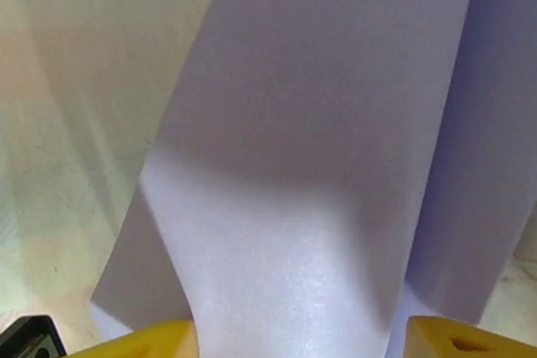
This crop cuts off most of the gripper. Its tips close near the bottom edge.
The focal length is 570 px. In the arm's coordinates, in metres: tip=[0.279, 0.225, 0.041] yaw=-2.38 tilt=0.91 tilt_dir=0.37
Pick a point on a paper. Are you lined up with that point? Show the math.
Paper: pixel (283, 187)
Going straight down, the gripper lands at: (299, 350)
Offset right in the image ≈ 0.001 m
Offset up in the image ≈ 0.027 m
Image right, in the arm's axes = (cos(yaw), sin(yaw)) = (cos(-2.38), sin(-2.38)) = (-0.724, -0.690)
Image up, in the arm's axes = (-sin(yaw), cos(yaw)) = (0.690, -0.724)
Move = offset right × image right + offset up × image up = 0.001 × (-0.724, -0.690) + 0.027 × (0.690, -0.724) = (0.018, -0.020) m
New position = tip + move = (0.279, 0.225) + (0.018, -0.020) = (0.297, 0.205) m
Distance to move = √(0.018² + (-0.020)²) = 0.027 m
Lined up (within 0.02 m)? 0.027 ≥ 0.02, so no
